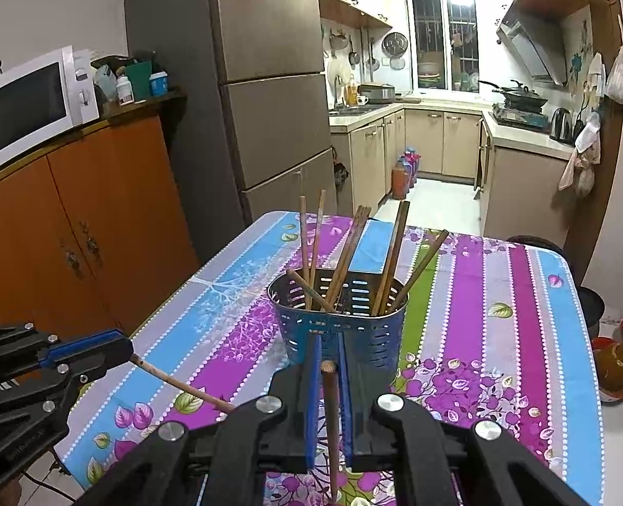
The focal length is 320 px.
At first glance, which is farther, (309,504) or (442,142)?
(442,142)

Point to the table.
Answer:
[523, 339]

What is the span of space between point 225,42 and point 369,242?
708 mm

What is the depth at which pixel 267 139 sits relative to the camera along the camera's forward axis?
100.5 cm

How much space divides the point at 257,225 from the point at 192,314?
33.8 centimetres

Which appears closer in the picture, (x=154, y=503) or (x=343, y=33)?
(x=154, y=503)

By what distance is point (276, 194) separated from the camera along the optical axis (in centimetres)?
110.3

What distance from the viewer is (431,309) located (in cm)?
48.4

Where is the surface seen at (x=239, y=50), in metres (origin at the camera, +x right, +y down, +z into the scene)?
(-0.226, -0.616, 0.792)

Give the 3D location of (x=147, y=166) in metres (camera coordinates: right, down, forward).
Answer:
(-0.539, -0.285, 0.901)

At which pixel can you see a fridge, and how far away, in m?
(266, 83), 0.925 m

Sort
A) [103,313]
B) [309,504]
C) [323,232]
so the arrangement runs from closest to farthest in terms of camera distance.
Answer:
[309,504] < [323,232] < [103,313]

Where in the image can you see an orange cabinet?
(88, 236)

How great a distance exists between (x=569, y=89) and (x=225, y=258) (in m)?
2.157

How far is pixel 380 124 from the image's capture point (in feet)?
7.091

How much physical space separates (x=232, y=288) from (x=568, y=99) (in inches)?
82.78

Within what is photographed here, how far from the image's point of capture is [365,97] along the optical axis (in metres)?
2.732

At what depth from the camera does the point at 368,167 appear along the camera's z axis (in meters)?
2.079

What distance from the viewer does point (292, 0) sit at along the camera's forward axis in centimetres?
89.1

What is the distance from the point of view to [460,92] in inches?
112.76
